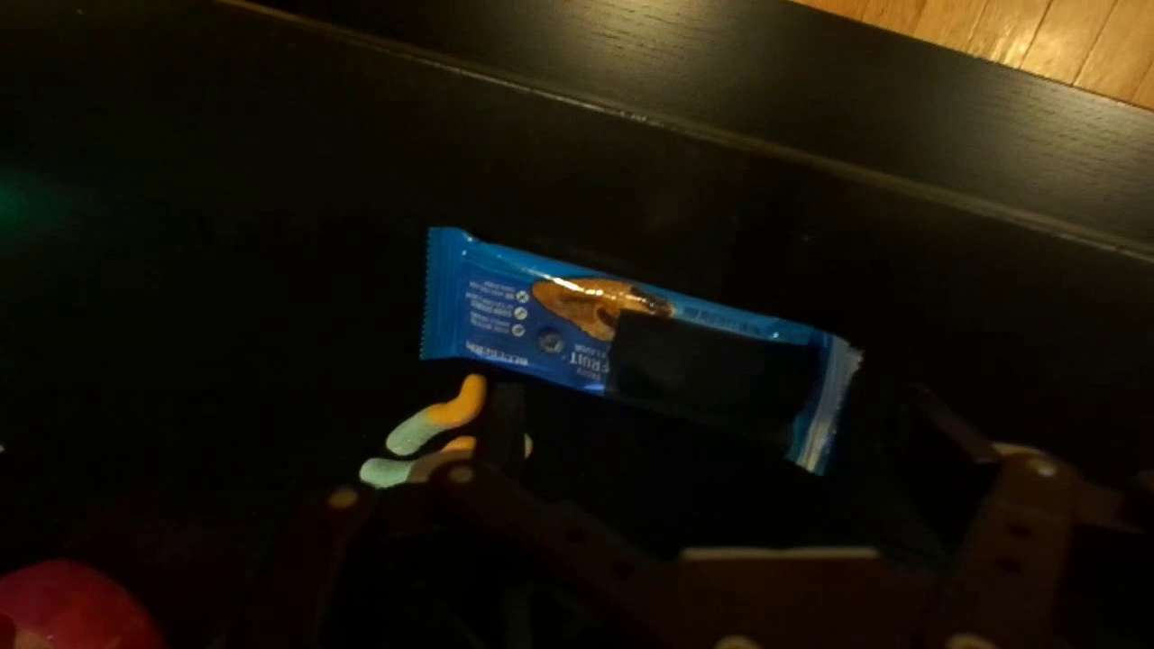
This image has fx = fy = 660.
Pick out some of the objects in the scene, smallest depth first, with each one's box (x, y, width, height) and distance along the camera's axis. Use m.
blue snack bar wrapper: [420, 227, 441, 246], 0.221 m
red round object: [0, 560, 165, 89], 0.324 m

